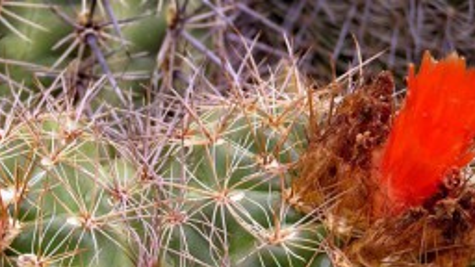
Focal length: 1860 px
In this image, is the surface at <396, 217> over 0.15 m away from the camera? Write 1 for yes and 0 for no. 1
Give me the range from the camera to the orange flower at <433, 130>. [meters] 0.335 m
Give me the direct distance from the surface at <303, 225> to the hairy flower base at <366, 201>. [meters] 0.013 m
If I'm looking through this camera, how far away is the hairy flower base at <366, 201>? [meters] 0.346 m
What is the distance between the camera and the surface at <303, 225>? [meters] 0.348 m
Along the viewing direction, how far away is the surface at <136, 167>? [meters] 0.373 m
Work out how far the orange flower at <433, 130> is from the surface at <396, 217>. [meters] 0.018 m
